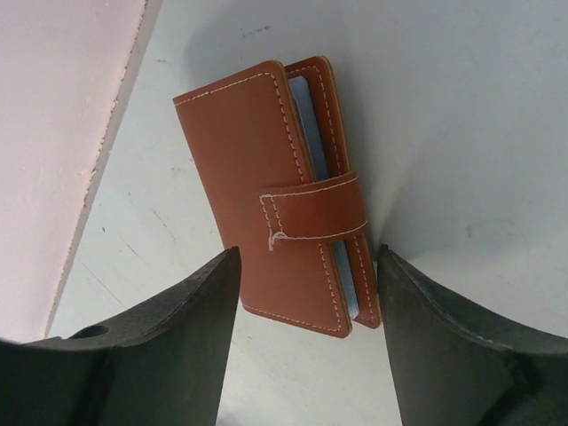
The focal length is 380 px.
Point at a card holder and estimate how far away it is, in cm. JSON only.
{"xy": [286, 213], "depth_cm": 13.6}
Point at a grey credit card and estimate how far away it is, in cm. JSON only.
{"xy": [299, 86], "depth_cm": 12.5}
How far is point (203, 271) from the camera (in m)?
0.12
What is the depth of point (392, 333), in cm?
12.3
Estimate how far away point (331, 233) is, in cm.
12.9
